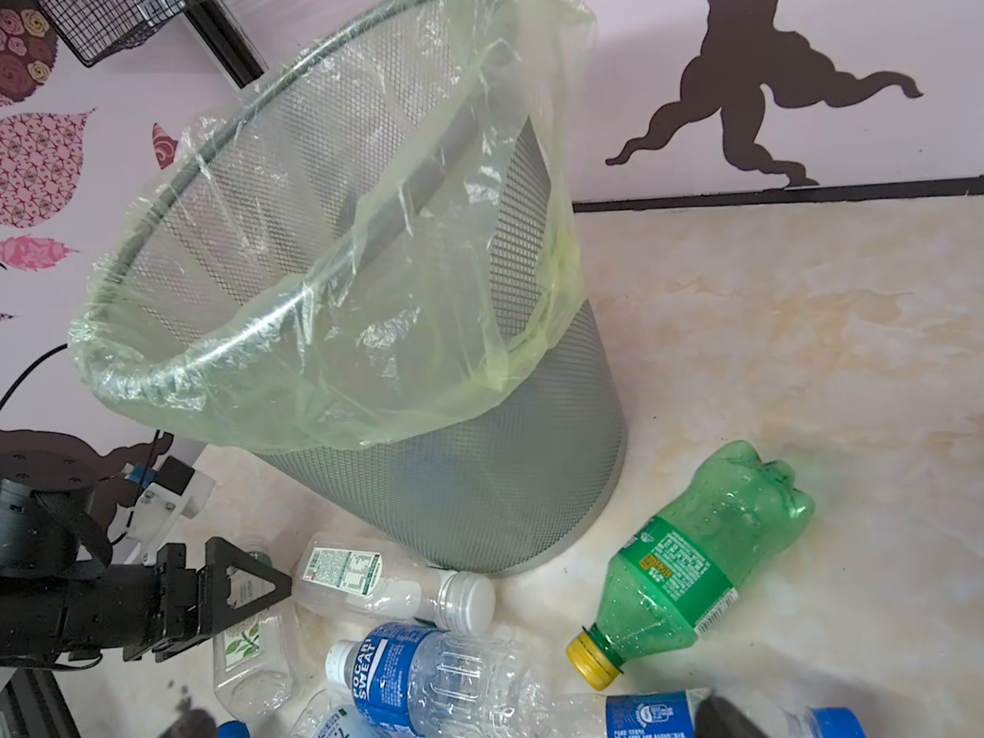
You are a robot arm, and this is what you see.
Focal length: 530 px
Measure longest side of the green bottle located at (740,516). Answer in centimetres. Roughly 15.9cm.
